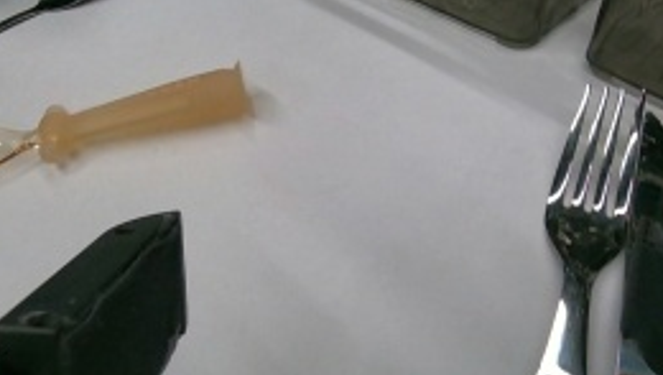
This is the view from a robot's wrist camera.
Input: Is the separation between the fork located at (580, 228) and the camera under 0.08 m? True or false?
Output: False.
Input: What's the camera depth reading for the surface at (462, 202)?
Output: Approximately 0.178 m.
Input: depth of the knife located at (651, 192)
Output: Approximately 0.169 m.
Input: From where this photo was taken, how far away is the surface at (19, 36)?
Output: Approximately 0.274 m.
Input: how far is it the knife located at (651, 192) to the surface at (151, 8)
Output: Approximately 0.236 m.
Input: Who is nearer to the camera, the surface at (151, 8) or the surface at (429, 322)?
Output: The surface at (429, 322).
